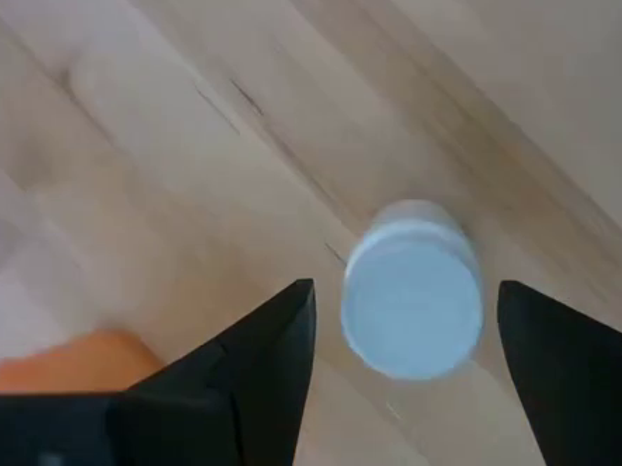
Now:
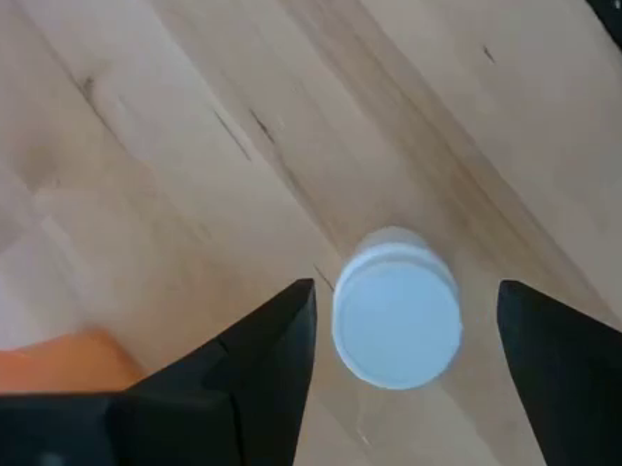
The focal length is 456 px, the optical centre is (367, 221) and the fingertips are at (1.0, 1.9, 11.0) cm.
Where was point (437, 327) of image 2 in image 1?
[453, 308]
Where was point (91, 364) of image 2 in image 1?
[108, 365]
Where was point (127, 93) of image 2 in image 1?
[105, 81]
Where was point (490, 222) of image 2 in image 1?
[514, 181]
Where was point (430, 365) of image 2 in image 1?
[448, 354]
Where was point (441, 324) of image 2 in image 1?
[458, 304]
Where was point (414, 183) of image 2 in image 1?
[423, 145]
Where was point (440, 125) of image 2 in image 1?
[441, 76]
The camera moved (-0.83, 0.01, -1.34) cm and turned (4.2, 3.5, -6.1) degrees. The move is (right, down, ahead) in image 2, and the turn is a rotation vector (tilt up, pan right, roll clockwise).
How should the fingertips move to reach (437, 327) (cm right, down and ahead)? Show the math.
In image 1: (453, 308)
Lens distortion: small
With the camera's turn undone = (453, 308) rotated by (-4.2, -3.5, 6.1) degrees = (414, 349)
Disparity in x = 414 - 437 = -23 px
Pixels from centre = 414 - 367 = 47 px
Depth = (focal length * move right - pixels from centre * move ahead) / disparity = (456 * (-0.83) - 47 * (-1.34)) / (-23) = (-378.48 - (-62.98)) / (-23) = -315.5 / (-23) = 13.7 cm
Right of the camera = (x - centre x) * depth / focal length = (437 - 367) * 13.7 / 456 = 2.1 cm
Down from the camera = (y - centre y) * depth / focal length = (327 - 221) * 13.7 / 456 = 3.2 cm
Offset = (right, down, depth) - fingertips = (2.1, 3.2, 13.7) - (1.0, 1.9, 11.0) = (1.1, 1.3, 2.7) cm
If I closed now, would that point be between the fingertips? no
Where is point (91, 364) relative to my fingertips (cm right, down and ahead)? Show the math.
In image 1: (108, 365)
Lens distortion: small
With the camera's turn undone = (108, 365) rotated by (-4.2, -3.5, 6.1) degrees = (46, 377)
Disparity in x = 46 - 91 = -45 px
Pixels from centre = 46 - 367 = -321 px
Depth = (focal length * move right - pixels from centre * move ahead) / disparity = (456 * (-0.83) - (-321) * (-1.34)) / (-45) = (-378.48 - 430.14) / (-45) = -808.62 / (-45) = 18.0 cm
Right of the camera = (x - centre x) * depth / focal length = (91 - 367) * 18.0 / 456 = -10.9 cm
Down from the camera = (y - centre y) * depth / focal length = (364 - 221) * 18.0 / 456 = 5.6 cm
Offset = (right, down, depth) - fingertips = (-10.9, 5.6, 18.0) - (1.0, 1.9, 11.0) = (-11.9, 3.7, 7.0) cm
If I closed now, would that point be between the fingertips? no
